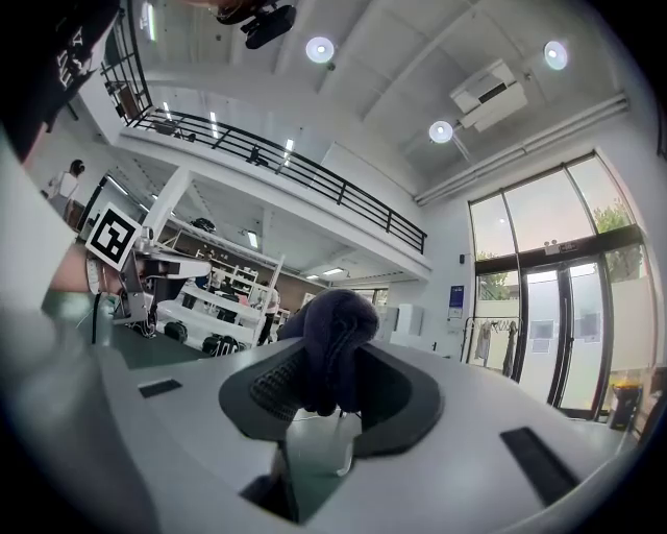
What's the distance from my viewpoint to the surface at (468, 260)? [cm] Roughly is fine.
263 centimetres
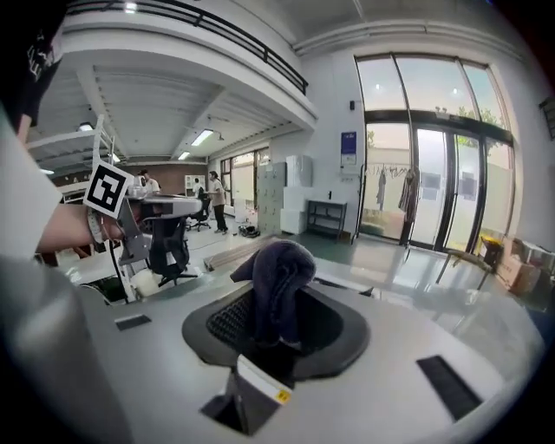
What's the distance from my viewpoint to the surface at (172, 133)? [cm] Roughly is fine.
246 centimetres
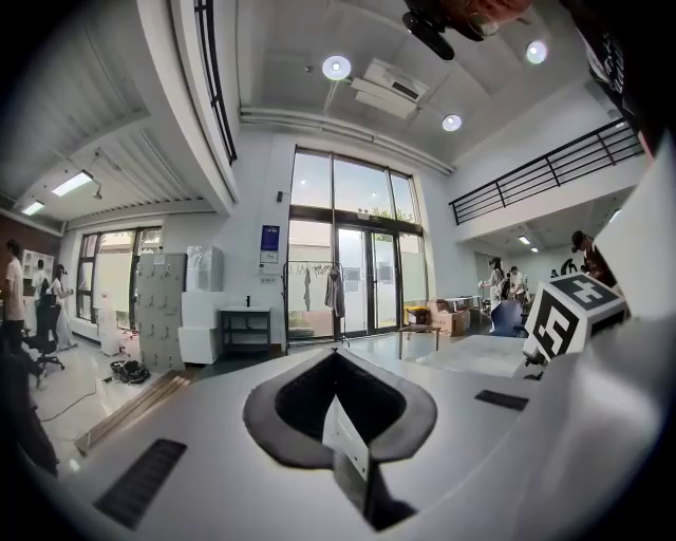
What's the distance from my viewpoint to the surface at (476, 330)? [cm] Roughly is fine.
257 centimetres
